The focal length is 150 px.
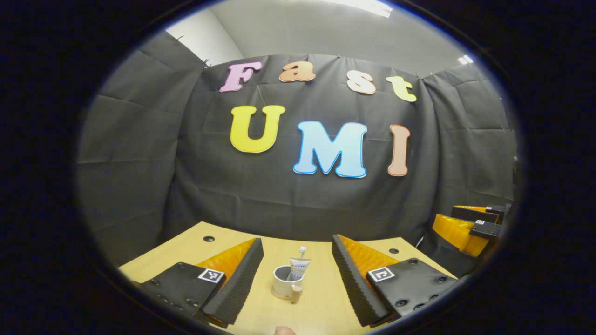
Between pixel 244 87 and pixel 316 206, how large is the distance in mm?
1032

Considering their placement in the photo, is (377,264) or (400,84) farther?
(400,84)

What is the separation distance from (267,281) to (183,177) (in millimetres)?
937

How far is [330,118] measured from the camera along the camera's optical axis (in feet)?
2.730

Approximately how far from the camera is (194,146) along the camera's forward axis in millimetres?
842

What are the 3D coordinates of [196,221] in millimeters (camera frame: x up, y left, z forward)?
(-420, 751, 865)

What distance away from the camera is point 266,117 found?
2.815 feet

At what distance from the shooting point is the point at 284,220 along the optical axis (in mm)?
861

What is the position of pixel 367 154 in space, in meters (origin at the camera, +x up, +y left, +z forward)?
(0.117, -0.412, 0.809)

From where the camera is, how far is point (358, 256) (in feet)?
0.312

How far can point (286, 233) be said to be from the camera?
0.862 meters

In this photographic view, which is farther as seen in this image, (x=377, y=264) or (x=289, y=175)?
(x=289, y=175)

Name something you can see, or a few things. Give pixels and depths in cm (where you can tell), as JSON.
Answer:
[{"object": "coaster", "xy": [279, 296]}, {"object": "toothpaste", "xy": [298, 268], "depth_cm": 31.8}]

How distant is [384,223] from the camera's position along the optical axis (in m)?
0.797

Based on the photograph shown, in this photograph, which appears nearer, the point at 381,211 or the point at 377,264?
the point at 377,264

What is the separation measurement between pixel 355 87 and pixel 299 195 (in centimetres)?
90.6

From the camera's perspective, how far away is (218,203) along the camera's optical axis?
2.844 ft

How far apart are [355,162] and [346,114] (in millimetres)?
342
